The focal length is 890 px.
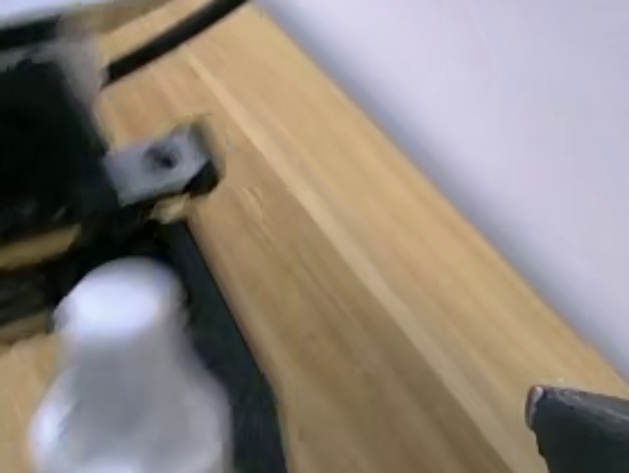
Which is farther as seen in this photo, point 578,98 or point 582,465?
point 578,98

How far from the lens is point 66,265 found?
15.6cm

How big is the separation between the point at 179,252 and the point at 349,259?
232 millimetres

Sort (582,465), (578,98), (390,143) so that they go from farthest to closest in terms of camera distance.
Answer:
1. (390,143)
2. (578,98)
3. (582,465)

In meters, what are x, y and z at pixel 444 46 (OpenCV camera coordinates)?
(0.052, -0.078, 0.392)

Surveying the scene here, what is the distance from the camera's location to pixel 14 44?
12.3 centimetres

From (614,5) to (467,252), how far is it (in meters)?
0.127

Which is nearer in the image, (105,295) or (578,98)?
(105,295)

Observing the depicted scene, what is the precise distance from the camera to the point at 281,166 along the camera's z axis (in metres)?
0.433

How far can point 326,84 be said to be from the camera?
0.472 metres

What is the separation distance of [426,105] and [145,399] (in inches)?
13.36

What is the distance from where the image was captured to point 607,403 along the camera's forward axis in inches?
4.01

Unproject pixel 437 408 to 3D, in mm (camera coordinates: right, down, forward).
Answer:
(46, 66, 345)

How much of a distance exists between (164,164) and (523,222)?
0.833 ft

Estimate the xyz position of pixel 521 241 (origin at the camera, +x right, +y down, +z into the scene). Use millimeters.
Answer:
(84, 3, 390)

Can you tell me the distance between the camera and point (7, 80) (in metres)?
0.136

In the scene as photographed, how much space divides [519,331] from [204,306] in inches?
9.06

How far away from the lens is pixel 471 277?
38.6 centimetres

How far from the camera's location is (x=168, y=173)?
15.4 centimetres

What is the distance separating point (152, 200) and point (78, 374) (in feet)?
0.196

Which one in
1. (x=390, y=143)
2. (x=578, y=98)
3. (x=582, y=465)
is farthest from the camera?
(x=390, y=143)

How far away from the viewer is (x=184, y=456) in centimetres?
10.1

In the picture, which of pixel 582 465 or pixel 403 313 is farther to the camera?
pixel 403 313
